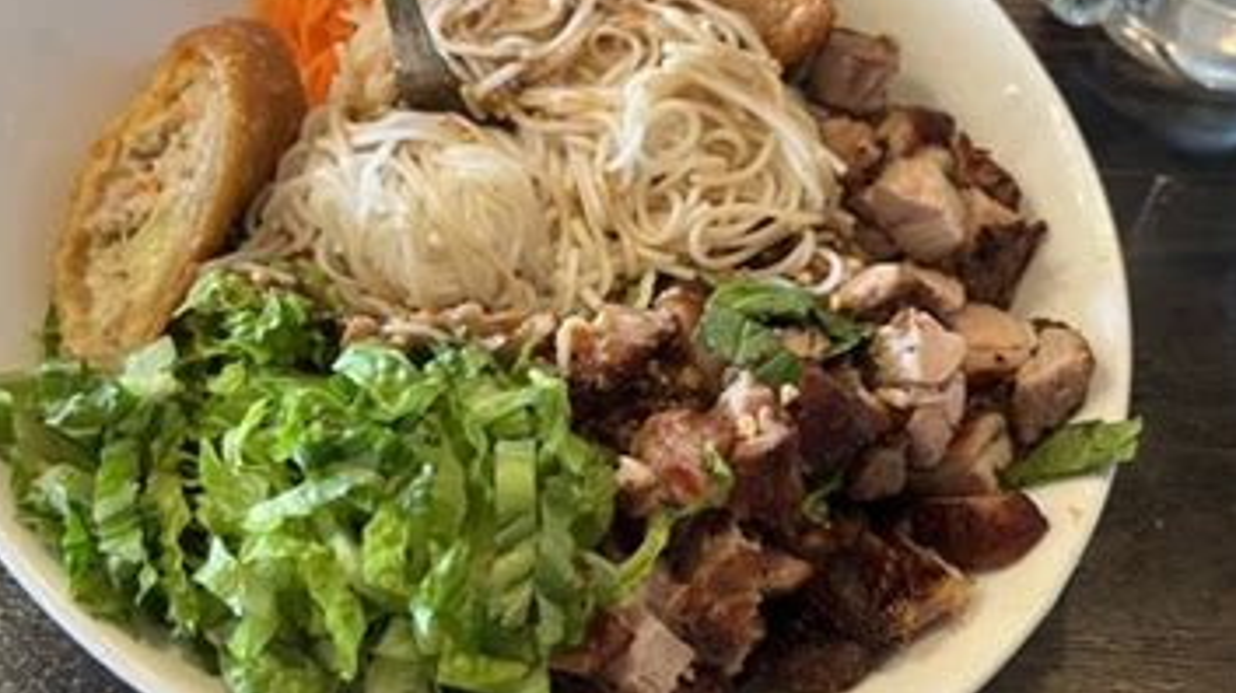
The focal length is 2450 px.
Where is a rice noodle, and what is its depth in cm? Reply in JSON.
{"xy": [558, 148], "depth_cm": 49.9}
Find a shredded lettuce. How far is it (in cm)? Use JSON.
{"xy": [323, 512], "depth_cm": 40.3}
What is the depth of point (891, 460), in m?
0.431
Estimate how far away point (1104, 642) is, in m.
0.454
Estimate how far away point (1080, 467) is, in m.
0.441
